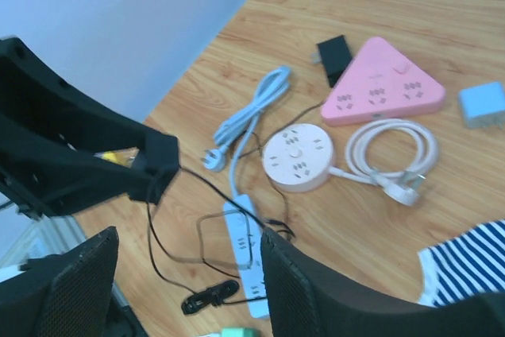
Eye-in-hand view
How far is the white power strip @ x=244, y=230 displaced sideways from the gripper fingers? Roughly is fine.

Looks like 0.06m to the right.

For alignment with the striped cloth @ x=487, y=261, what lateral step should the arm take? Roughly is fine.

Roughly 0.30m to the right.

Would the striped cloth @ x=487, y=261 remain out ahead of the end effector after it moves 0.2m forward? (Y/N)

N

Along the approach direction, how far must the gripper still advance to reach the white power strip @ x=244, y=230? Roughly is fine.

About 0.18m, forward only.

